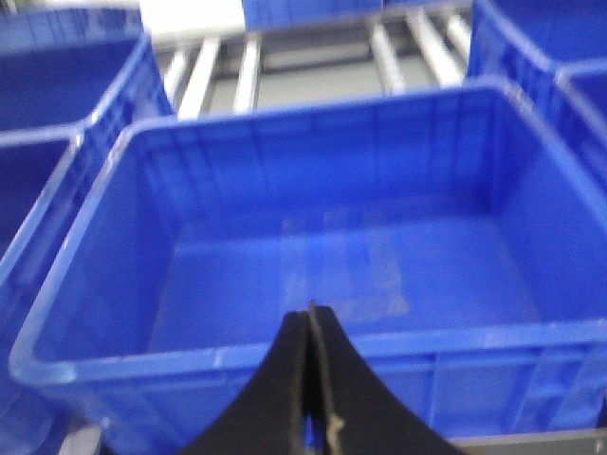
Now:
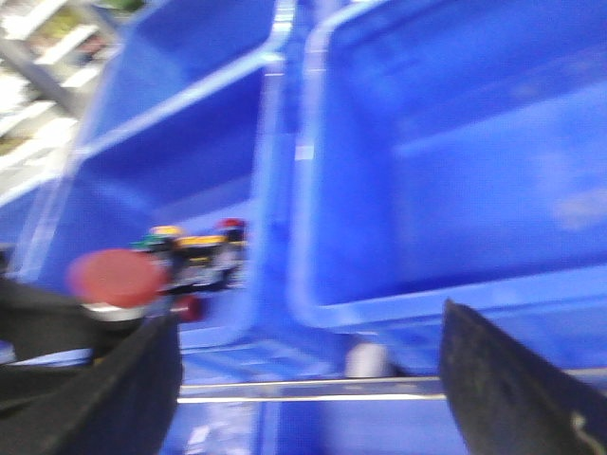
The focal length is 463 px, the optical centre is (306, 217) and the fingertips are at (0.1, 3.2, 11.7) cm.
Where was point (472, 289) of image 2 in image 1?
[198, 355]
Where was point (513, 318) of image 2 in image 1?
[226, 386]
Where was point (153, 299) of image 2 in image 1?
out of view
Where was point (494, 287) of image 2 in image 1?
[217, 354]
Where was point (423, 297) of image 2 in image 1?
[149, 360]
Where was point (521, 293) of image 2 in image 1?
[238, 360]
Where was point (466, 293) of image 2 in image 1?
[191, 358]
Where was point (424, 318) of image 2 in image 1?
[141, 381]
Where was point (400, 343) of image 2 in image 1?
[118, 417]
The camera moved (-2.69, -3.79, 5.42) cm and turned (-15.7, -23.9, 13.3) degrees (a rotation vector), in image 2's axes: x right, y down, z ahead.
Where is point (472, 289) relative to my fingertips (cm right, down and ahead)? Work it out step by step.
In image 1: (198, 355)
Lens distortion: small
Without the rotation = (198, 355) rotated by (15.7, 23.9, -13.3) degrees = (413, 222)
Shift in y = 222 - 289 = -67 px
Pixels from centre = 222 - 217 = 5 px
Depth = (focal length * move down - pixels from centre * move ahead) / shift = (463 * (-3.79) - 5 * 5.42) / (-67) = (-1754.77 - 27.1) / (-67) = -1781.87 / (-67) = 26.6 cm
Right of the camera = (x - centre x) * depth / focal length = (472 - 306) * 26.6 / 463 = 9.5 cm
Down from the camera = (y - centre y) * depth / focal length = (289 - 217) * 26.6 / 463 = 4.1 cm
Offset = (right, down, depth) - fingertips = (9.5, 4.1, 26.6) - (0.1, 3.2, 11.7) = (9.4, 0.9, 14.9) cm
Between the fingers? no
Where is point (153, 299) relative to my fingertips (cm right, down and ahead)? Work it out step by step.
In image 1: out of view, so can't triangulate
Depth by eye ~ 21.4 cm
Right of the camera = (x - centre x) * depth / focal length = (153 - 306) * 21.4 / 463 = -7.1 cm
Down from the camera = (y - centre y) * depth / focal length = (299 - 217) * 21.4 / 463 = 3.8 cm
Offset = (right, down, depth) - fingertips = (-7.1, 3.8, 21.4) - (0.1, 3.2, 11.7) = (-7.2, 0.6, 9.7) cm
Between the fingers? no
